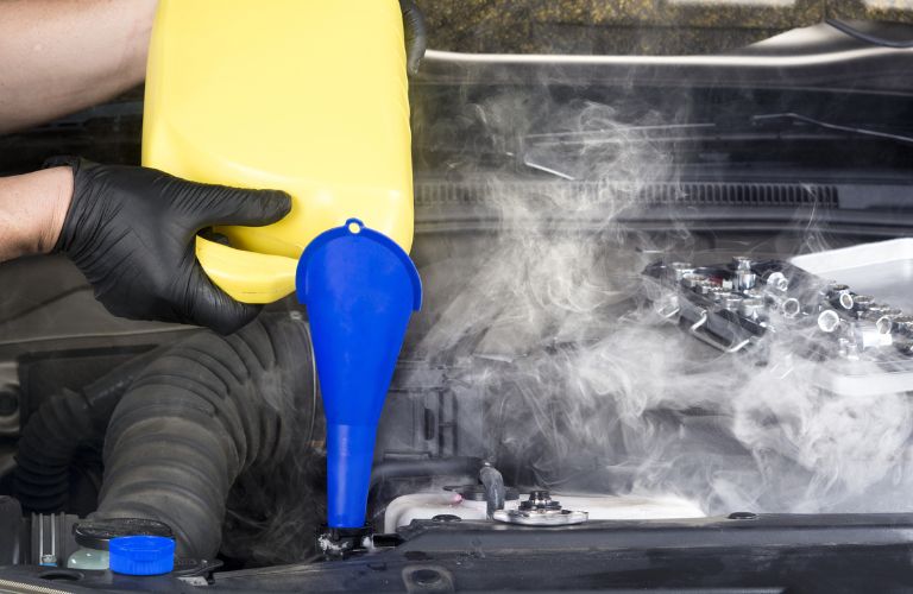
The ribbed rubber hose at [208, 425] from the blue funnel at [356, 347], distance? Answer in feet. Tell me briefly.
~0.5 ft

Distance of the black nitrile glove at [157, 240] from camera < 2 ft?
No.

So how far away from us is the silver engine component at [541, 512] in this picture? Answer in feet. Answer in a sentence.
I'd estimate 3.6 ft.

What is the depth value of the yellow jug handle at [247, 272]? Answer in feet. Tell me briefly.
Looks like 3.9 ft.

